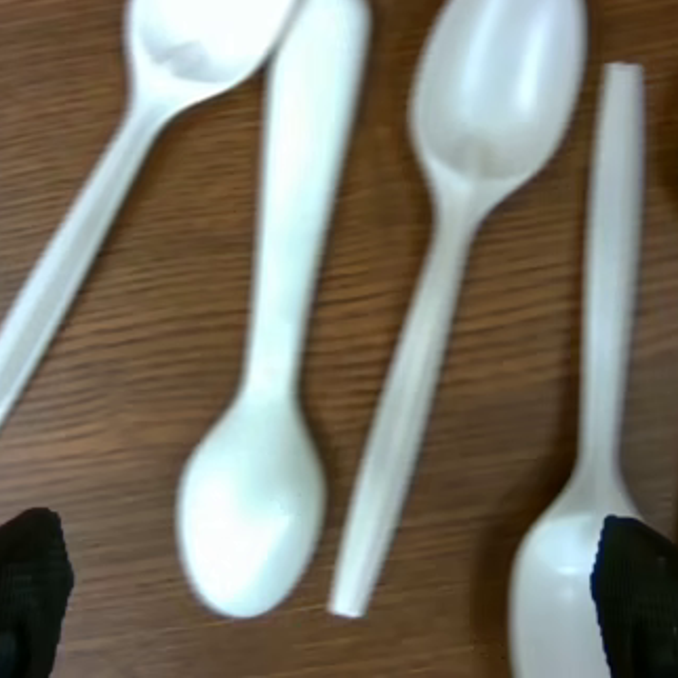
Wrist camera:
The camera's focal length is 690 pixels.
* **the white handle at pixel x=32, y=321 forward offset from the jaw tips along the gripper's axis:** 8.0 cm.
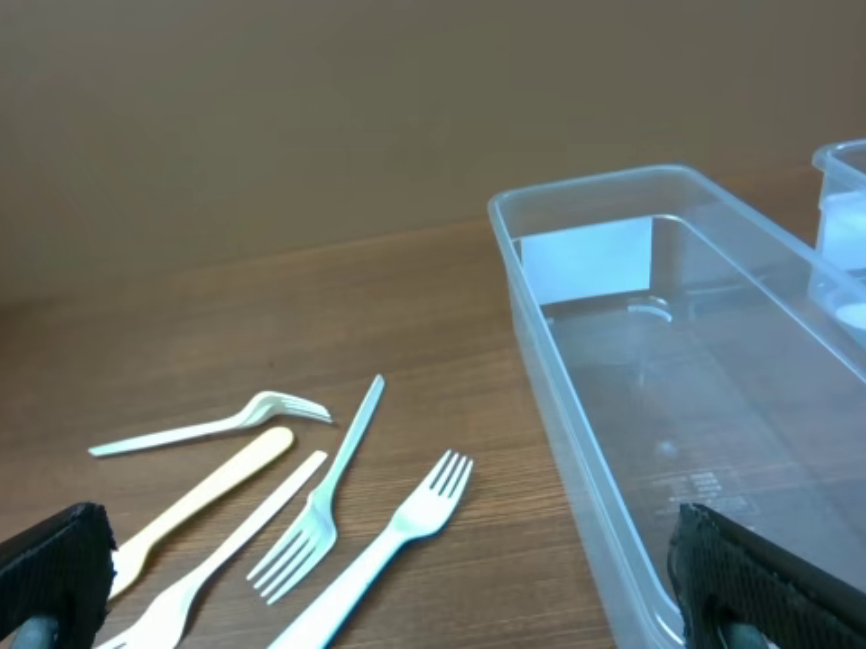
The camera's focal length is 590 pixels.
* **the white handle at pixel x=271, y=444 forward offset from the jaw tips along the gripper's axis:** 22.5 cm.
